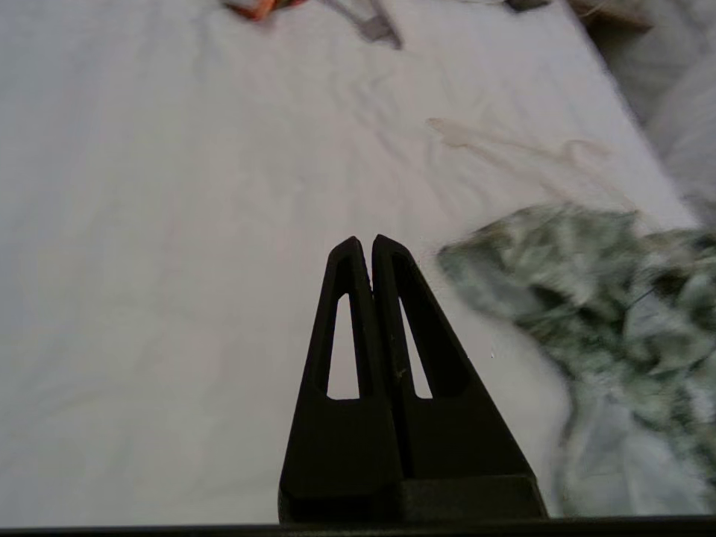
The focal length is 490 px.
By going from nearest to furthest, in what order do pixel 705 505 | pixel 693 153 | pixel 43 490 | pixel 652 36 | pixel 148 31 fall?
pixel 43 490 → pixel 705 505 → pixel 148 31 → pixel 693 153 → pixel 652 36

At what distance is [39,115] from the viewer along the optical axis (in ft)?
1.62

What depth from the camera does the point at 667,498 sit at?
0.48 meters

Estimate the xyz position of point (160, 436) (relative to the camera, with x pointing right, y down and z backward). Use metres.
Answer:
(-0.148, 0.126, -0.352)

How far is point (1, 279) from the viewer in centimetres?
37.9

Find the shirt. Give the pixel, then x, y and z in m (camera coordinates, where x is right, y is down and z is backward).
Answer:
[638,328], at (0.294, 0.063, -0.528)

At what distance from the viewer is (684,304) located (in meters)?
0.59

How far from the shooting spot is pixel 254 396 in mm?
399

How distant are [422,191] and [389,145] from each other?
82 mm

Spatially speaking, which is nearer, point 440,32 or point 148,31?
point 148,31

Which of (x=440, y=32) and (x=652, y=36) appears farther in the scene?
(x=652, y=36)

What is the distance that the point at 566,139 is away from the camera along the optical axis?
31.48 inches

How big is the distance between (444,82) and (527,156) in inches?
7.00

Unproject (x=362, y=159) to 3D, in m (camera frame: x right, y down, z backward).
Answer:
(0.005, -0.141, -0.635)

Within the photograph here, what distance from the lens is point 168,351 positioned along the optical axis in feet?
1.29

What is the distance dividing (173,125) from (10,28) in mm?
227

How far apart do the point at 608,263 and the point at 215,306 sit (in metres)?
0.44

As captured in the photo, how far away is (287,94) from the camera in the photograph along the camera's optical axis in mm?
648
